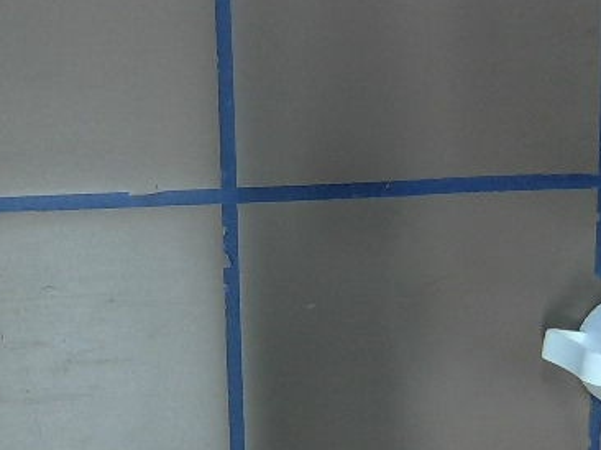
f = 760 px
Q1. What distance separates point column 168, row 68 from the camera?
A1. 475 mm.

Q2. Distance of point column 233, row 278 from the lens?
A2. 490 mm.

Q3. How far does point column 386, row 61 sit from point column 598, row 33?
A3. 133 mm.

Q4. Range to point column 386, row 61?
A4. 490 mm.

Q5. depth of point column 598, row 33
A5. 503 mm.

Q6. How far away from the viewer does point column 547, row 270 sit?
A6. 512 mm.

